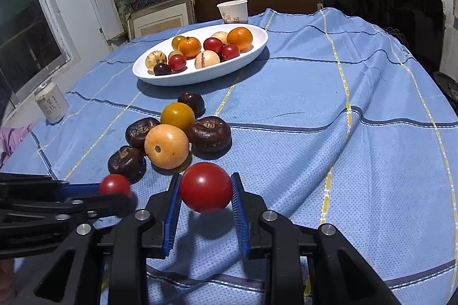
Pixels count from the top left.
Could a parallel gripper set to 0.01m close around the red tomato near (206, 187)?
no
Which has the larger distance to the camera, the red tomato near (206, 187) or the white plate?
the white plate
